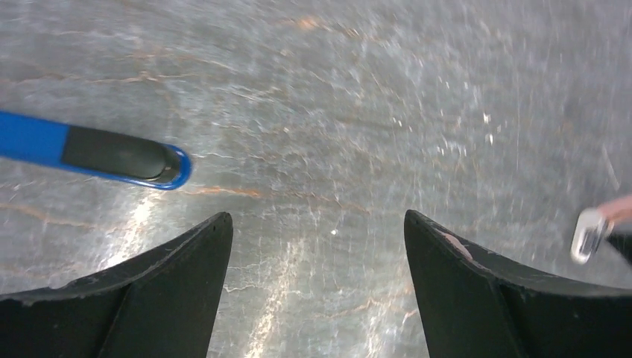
In the gripper's forward direction, the gap from the tips to the slim blue plastic stapler measures 62 millimetres.
To be in line with the slim blue plastic stapler, the fingertips should slide 130 millimetres left.
